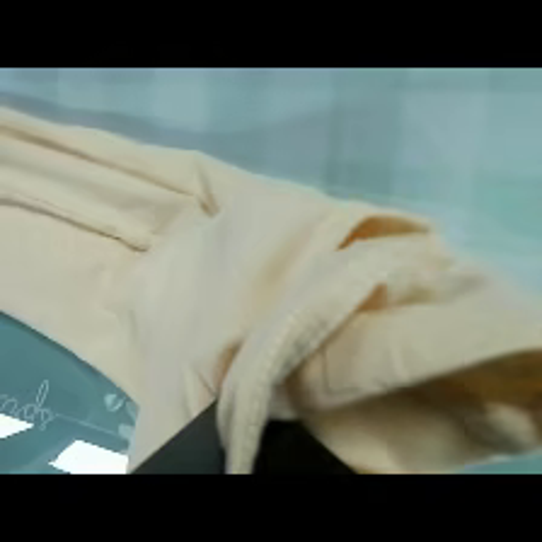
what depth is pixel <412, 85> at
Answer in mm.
294 mm
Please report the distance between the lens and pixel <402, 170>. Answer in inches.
12.0 in
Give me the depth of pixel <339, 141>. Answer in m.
0.316 m
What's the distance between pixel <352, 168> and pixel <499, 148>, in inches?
3.0 in
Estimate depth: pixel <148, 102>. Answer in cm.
36.4 cm
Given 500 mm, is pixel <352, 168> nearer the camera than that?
yes
